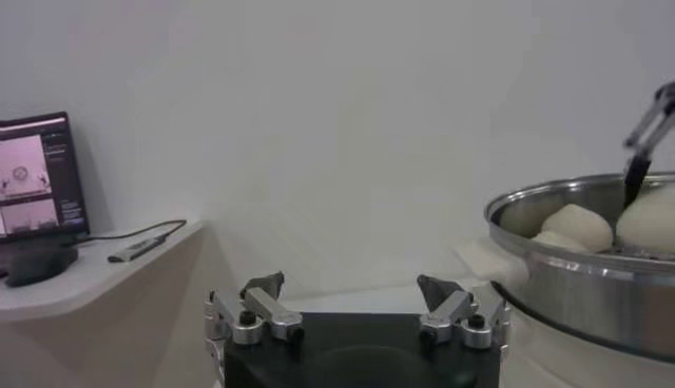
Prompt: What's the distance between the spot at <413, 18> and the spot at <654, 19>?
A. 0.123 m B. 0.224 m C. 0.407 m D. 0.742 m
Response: C

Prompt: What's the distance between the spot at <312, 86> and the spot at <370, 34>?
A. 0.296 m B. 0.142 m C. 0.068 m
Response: B

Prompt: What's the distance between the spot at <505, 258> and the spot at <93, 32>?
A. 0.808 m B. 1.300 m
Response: A

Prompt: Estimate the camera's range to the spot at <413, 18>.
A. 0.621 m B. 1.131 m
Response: A

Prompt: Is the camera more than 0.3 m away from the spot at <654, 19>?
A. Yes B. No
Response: A

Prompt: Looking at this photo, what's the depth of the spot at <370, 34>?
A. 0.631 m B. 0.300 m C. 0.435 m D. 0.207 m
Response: A

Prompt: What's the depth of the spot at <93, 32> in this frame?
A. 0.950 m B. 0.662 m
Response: B

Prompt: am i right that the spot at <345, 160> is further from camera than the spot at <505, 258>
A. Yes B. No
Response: A

